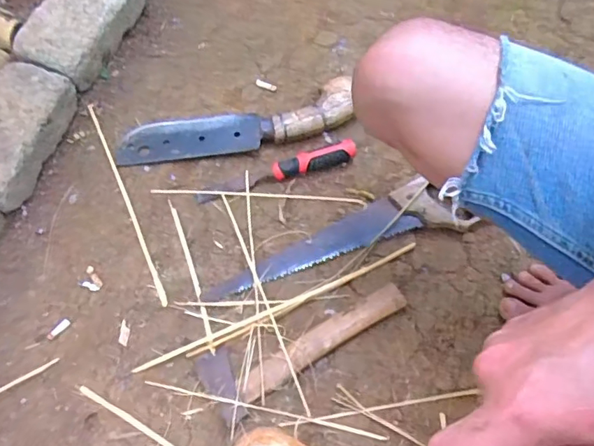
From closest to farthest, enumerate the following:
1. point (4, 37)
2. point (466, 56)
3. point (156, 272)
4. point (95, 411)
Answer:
point (466, 56)
point (95, 411)
point (156, 272)
point (4, 37)

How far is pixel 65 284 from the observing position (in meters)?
0.708

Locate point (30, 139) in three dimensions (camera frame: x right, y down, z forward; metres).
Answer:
(-0.364, -0.114, 0.716)

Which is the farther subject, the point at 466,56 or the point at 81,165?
the point at 81,165

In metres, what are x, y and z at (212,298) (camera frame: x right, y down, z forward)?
(-0.112, 0.100, 0.697)

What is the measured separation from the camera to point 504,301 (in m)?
0.674

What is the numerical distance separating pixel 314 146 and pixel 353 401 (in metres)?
0.366

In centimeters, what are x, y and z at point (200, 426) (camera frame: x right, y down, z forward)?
(-11.9, 24.9, 64.4)

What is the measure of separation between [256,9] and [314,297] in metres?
0.517

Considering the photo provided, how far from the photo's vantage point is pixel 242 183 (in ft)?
2.503

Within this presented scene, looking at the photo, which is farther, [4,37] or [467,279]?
[4,37]

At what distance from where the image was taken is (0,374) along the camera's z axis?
26.16 inches

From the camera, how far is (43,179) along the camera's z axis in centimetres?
76.5

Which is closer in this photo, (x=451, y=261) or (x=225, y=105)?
(x=451, y=261)

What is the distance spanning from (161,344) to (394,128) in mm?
408

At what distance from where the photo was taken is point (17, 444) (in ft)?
2.078

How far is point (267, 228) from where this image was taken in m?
0.738

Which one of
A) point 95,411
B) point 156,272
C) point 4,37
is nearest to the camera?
point 95,411

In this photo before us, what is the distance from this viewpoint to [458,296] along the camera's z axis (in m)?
0.690

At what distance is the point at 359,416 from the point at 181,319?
0.258 meters

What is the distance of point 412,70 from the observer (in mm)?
439

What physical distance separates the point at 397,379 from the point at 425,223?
8.28 inches

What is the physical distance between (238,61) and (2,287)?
1.591 feet
